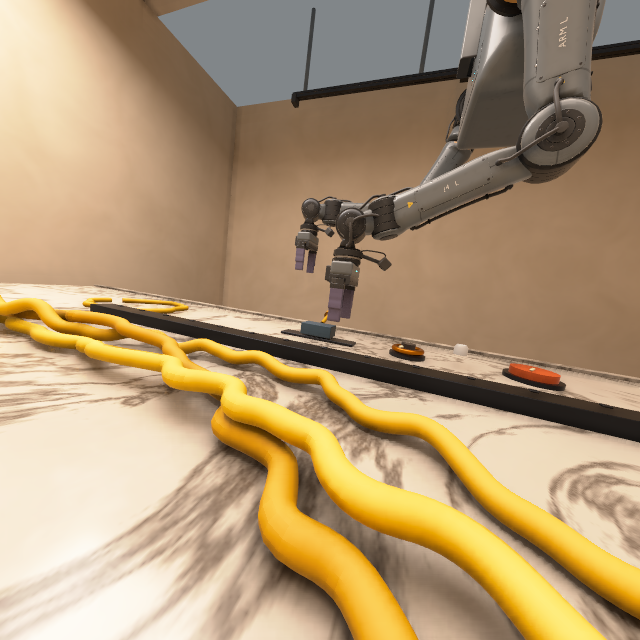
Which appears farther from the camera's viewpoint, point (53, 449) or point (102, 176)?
point (102, 176)

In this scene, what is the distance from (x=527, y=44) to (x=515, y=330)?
1868 millimetres

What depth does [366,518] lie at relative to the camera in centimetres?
12.7

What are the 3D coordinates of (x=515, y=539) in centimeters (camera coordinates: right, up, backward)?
(12.8, -14.4, -16.2)

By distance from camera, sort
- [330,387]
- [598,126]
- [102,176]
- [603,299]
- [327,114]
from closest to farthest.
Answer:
[330,387], [598,126], [102,176], [603,299], [327,114]

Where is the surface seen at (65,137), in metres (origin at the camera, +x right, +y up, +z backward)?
(-1.380, 0.990, -1.344)

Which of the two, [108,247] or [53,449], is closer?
[53,449]

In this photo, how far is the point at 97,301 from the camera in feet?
2.842

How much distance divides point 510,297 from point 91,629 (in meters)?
2.285

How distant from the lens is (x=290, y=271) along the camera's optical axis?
238.6cm

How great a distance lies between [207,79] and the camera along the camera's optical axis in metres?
2.090

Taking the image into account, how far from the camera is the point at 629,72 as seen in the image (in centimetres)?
152.1

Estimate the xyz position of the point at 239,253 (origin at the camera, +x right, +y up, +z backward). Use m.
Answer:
(-0.833, 0.688, -2.563)

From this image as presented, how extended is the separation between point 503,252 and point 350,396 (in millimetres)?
2077

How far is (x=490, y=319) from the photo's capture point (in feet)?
6.117

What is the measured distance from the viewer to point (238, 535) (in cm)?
14.3

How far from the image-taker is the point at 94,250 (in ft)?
5.068

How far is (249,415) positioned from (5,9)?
7.139 ft

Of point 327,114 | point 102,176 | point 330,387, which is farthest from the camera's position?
point 327,114

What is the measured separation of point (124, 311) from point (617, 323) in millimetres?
2647

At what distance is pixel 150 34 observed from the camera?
5.394 feet

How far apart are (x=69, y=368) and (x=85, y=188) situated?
175.0 centimetres

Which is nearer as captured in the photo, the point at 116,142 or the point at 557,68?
the point at 557,68
